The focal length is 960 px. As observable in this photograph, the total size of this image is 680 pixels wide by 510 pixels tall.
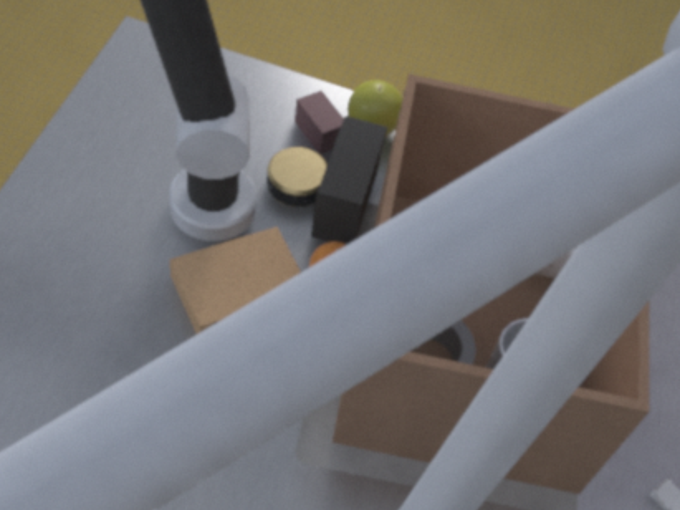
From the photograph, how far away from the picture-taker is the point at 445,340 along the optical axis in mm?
1213

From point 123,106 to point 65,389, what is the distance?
0.46 meters

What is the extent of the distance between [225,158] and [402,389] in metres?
0.36

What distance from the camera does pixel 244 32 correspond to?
113.88 inches

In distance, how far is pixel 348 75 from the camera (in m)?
2.84

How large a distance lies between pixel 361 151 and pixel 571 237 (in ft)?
2.85

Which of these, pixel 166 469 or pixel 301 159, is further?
pixel 301 159

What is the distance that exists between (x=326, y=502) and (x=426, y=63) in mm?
2021

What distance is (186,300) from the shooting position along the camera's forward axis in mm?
1194

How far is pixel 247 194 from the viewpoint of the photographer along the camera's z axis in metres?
1.29

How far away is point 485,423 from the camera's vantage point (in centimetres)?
69.2

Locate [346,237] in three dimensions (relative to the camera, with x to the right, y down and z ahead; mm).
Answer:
(9, -23, 1285)

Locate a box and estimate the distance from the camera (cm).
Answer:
[230,275], 120.9 cm

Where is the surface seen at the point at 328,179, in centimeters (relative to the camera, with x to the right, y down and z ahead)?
(-1.5, -9.6, 124.2)

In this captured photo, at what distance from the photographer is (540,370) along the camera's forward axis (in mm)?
628

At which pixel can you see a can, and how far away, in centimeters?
[295, 176], 131.9 centimeters

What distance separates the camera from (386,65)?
2879mm
